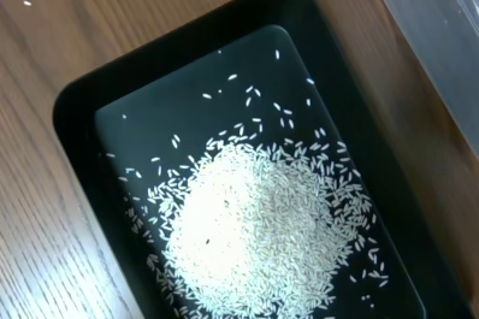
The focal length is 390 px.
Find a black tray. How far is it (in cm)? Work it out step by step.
Position in the image: (119, 119)
Edges: (133, 292), (395, 161)
Apparent size = √((395 − 133)² + (292 − 161)²) = 293 px
Physical size ≈ 19.8 cm
Depth = focal length × physical size ÷ apparent size = 390 × 19.8 ÷ 293 = 26.4 cm
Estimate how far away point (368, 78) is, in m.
0.28
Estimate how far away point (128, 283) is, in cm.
26.9
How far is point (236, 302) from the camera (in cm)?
28.3
